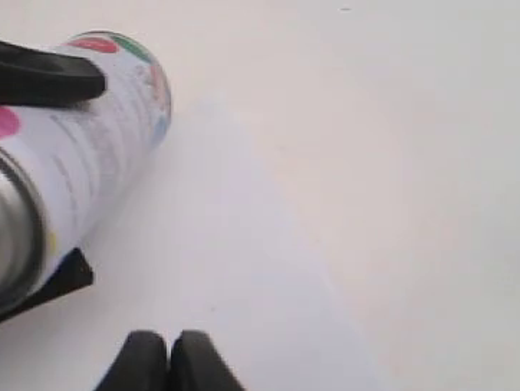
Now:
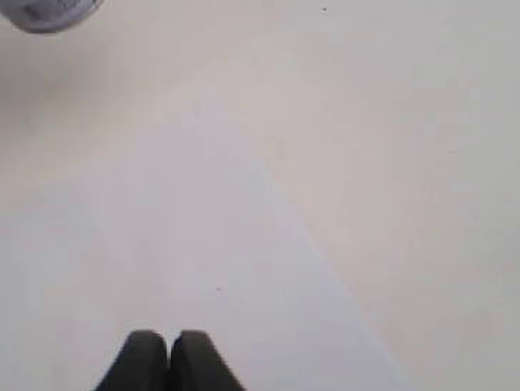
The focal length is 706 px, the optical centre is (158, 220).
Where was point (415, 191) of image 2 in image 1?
[406, 221]
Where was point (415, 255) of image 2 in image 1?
[405, 288]
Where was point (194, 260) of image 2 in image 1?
[176, 284]
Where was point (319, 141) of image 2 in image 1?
[308, 164]
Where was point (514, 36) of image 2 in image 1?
[510, 64]
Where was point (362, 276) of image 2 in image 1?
[350, 309]
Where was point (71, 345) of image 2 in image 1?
[43, 370]
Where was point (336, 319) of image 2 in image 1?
[323, 354]
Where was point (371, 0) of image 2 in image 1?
[364, 19]
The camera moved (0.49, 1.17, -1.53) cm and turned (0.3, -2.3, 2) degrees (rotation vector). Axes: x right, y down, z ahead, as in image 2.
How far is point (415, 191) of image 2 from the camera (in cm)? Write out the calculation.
Same point in image 1: (406, 221)
Lens distortion: small
Without the rotation = (406, 221) rotated by (-0.3, 2.3, -2) degrees = (438, 215)
Parallax in y = 215 - 191 = 24 px
Pixels from centre = 215 - 220 = -5 px
Depth = (focal length * move down - pixels from centre * move ahead) / parallax = (706 * 1.17 - (-5) * (-1.53)) / 24 = (826.02 - 7.65) / 24 = 818.37 / 24 = 34.1 cm
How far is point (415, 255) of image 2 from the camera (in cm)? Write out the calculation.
Same point in image 1: (405, 288)
Lens distortion: small
Without the rotation = (405, 288) rotated by (-0.3, 2.3, -2) degrees = (440, 283)
Parallax in y = 283 - 255 = 28 px
Pixels from centre = 283 - 220 = 63 px
Depth = (focal length * move down - pixels from centre * move ahead) / parallax = (706 * 1.17 - 63 * (-1.53)) / 28 = (826.02 - (-96.39)) / 28 = 922.41 / 28 = 32.9 cm
